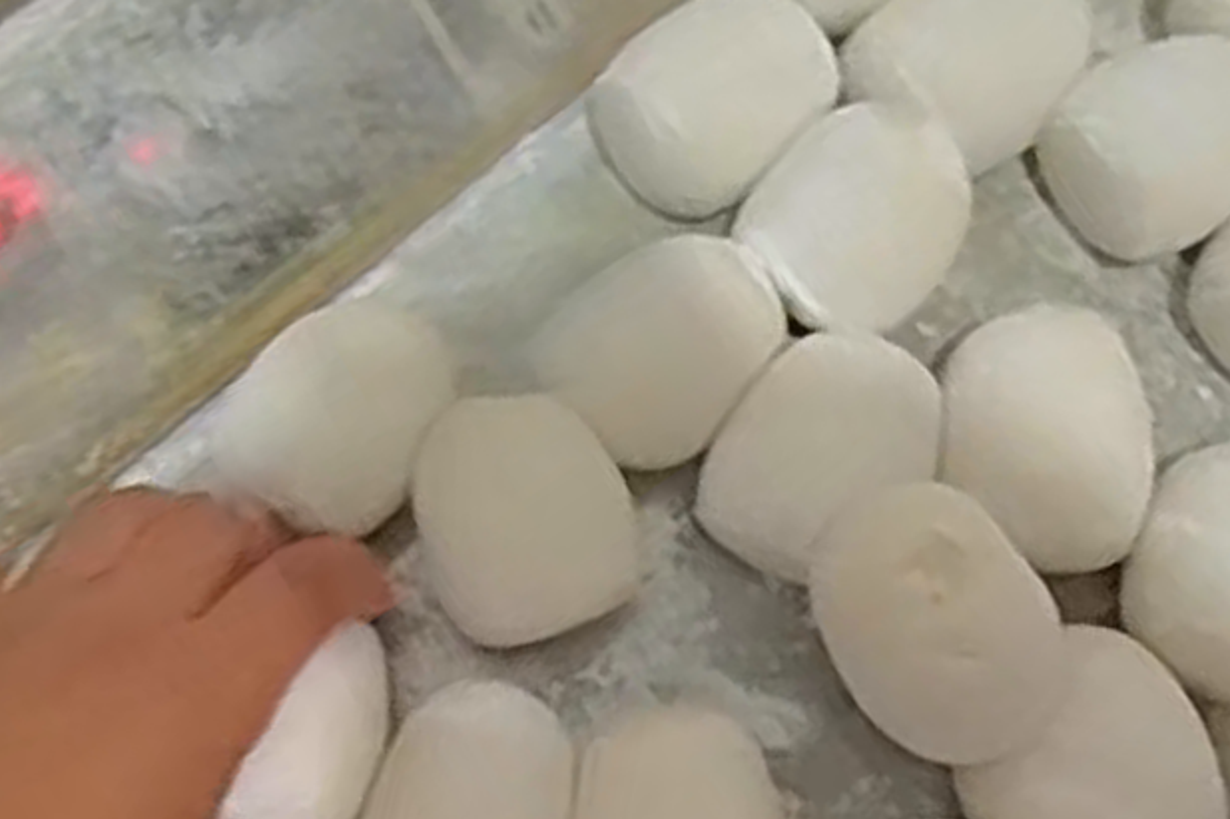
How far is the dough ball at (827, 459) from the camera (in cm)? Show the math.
Endpoints: (721, 546), (912, 355)
True span ≈ 6.9 cm
Apparent span = √((912 - 721)² + (546 - 355)²) = 270 px
Focal length ≈ 1580 px
Distance from the camera = focal length · true span / apparent span = 1580 · 6.9 / 270 = 40.4 cm
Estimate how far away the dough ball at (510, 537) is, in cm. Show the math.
Endpoints: (522, 394), (520, 646)
True span ≈ 6.3 cm
Apparent span = √((522 - 520)² + (646 - 394)²) = 252 px
Distance from the camera = focal length · true span / apparent span = 1580 · 6.3 / 252 = 39.5 cm
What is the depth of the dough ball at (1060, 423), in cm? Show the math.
Endpoints: (1046, 303), (1046, 573)
True span ≈ 6.9 cm
Apparent span = 573 - 303 = 270 px
Distance from the camera = focal length · true span / apparent span = 1580 · 6.9 / 270 = 40.4 cm
